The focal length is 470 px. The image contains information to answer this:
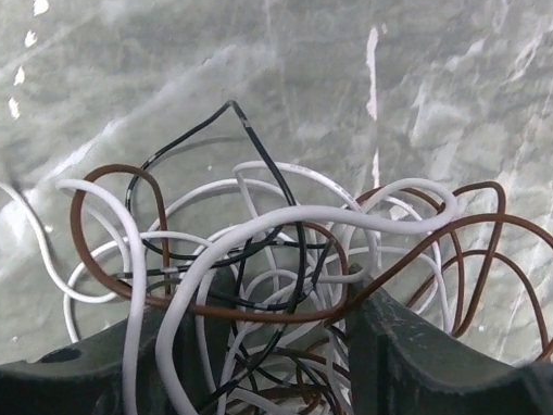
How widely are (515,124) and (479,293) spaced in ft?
0.218

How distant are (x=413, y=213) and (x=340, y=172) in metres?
0.032

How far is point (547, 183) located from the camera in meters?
0.180

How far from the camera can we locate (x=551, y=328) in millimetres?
187

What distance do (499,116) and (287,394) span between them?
0.420 ft

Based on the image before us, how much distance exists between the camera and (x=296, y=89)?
0.154 m

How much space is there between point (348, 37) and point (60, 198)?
0.104 metres

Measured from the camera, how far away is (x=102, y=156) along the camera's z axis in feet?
0.470

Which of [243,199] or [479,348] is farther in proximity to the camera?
[479,348]

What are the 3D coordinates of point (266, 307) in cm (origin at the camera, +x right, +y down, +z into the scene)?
(-0.3, 3.3, 15.3)

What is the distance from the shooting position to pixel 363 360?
0.363 feet

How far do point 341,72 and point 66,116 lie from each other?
0.284ft

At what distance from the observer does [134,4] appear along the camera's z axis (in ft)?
0.464

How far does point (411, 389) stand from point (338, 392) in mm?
106

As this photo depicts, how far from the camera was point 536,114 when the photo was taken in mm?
176

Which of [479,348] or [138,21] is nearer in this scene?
[138,21]

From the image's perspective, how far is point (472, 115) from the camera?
0.169 meters

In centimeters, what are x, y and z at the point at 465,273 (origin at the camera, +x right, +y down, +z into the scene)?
(7.3, 2.5, 17.5)

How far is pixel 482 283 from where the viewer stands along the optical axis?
174 mm

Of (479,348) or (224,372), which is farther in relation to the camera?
(479,348)

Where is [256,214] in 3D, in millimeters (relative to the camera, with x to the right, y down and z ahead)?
(-6, 2, 155)
